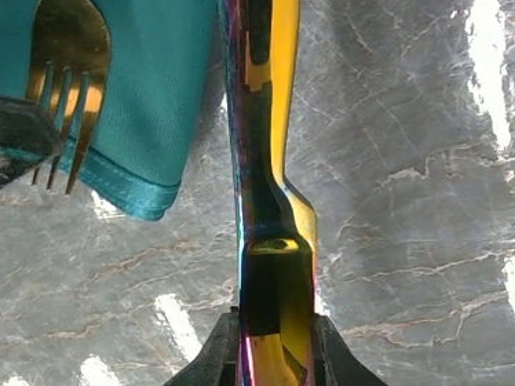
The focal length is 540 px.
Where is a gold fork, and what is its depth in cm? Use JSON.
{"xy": [72, 36], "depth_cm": 15.4}
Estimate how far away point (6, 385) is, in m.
0.306
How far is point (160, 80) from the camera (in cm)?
15.1
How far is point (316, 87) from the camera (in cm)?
16.2
